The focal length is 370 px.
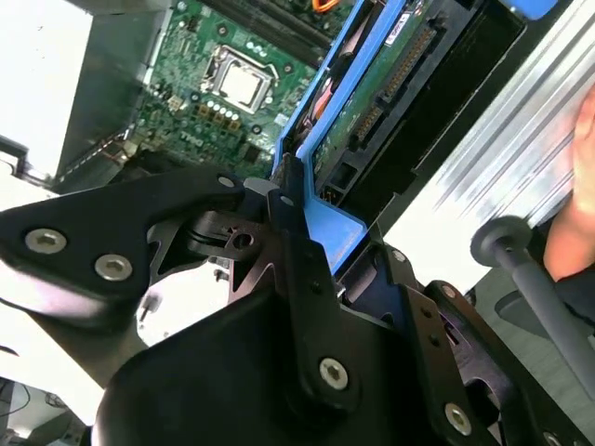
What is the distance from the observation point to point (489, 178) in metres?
0.464

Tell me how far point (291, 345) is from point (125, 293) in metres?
0.031

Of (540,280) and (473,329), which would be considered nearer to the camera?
(473,329)

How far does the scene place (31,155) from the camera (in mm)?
287

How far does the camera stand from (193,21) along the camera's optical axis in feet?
1.190

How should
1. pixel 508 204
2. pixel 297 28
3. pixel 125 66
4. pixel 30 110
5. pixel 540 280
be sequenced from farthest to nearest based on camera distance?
pixel 508 204
pixel 540 280
pixel 297 28
pixel 125 66
pixel 30 110

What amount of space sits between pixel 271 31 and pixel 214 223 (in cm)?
32.2

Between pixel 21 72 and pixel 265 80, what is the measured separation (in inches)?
8.36

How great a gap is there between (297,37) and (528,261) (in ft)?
1.275

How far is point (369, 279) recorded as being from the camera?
124 millimetres

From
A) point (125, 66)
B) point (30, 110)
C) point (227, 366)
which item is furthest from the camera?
point (125, 66)

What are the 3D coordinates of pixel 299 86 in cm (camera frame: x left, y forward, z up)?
(-0.4, 39.4, 14.4)

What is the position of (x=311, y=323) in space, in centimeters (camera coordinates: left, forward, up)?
(-0.3, 7.2, -2.0)

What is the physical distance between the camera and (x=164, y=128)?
41.8 centimetres

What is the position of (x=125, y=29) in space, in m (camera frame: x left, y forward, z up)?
(0.139, 0.296, 0.156)

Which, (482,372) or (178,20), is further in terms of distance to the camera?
(178,20)

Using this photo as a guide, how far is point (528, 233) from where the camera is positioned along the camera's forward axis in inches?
19.58

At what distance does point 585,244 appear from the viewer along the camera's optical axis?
51.2 cm

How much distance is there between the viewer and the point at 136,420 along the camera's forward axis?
5.0cm

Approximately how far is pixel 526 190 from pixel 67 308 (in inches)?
21.00

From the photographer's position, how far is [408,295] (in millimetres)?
99

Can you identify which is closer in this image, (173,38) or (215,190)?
(215,190)

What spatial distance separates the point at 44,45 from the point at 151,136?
0.178 m
